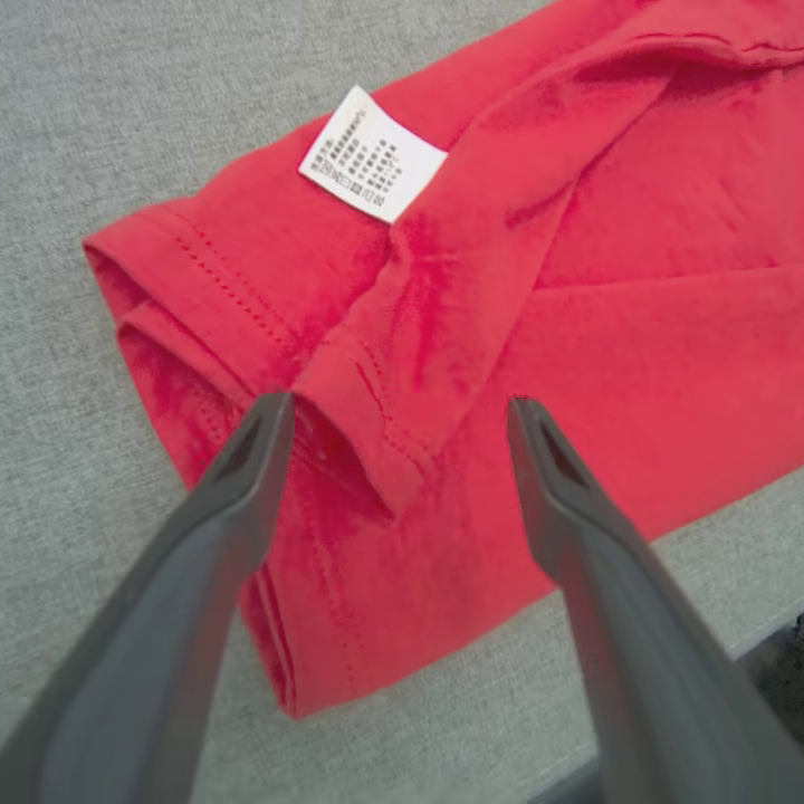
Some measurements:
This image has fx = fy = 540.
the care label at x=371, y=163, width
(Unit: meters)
0.029 m
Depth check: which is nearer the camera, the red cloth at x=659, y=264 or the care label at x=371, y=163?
the care label
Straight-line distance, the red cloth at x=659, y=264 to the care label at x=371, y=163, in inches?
3.8 in
